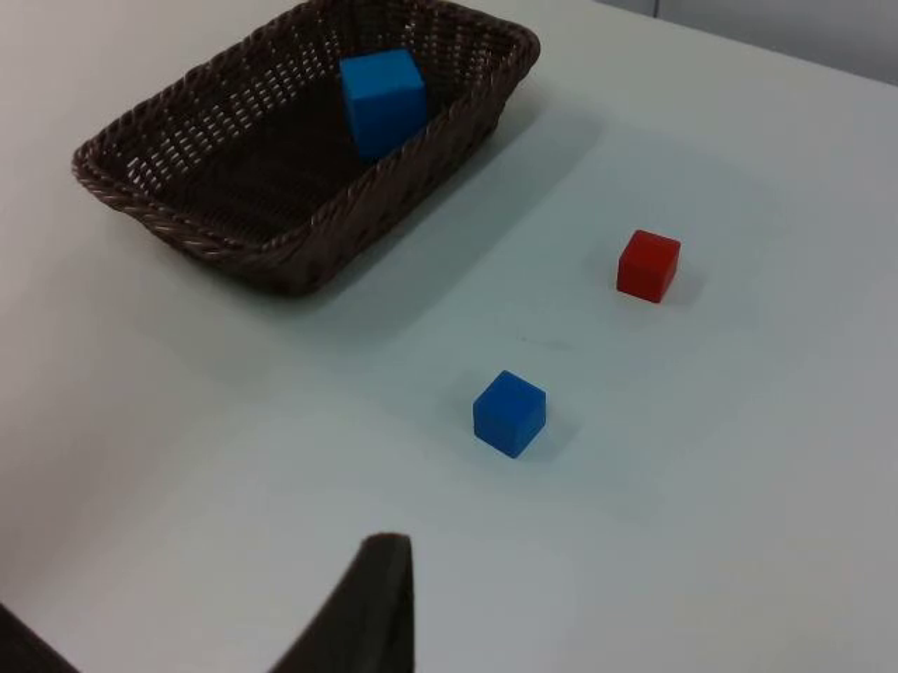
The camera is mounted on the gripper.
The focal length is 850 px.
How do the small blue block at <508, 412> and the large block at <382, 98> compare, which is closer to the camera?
That would be the small blue block.
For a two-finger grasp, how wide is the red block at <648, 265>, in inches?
I'd say 1.4 inches.
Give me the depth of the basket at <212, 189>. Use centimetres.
Around 60.7 centimetres.
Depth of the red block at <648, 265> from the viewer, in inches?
It's 20.5 inches away.
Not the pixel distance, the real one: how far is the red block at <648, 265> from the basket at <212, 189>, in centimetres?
It's about 30.7 centimetres.
